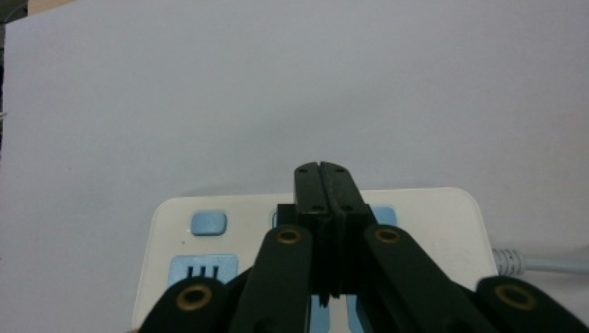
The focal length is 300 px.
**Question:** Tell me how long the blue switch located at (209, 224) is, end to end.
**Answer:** 1.9 cm

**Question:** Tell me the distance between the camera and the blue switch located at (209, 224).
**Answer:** 15.4 cm

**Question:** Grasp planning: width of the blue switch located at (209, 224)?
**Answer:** 1.3 cm

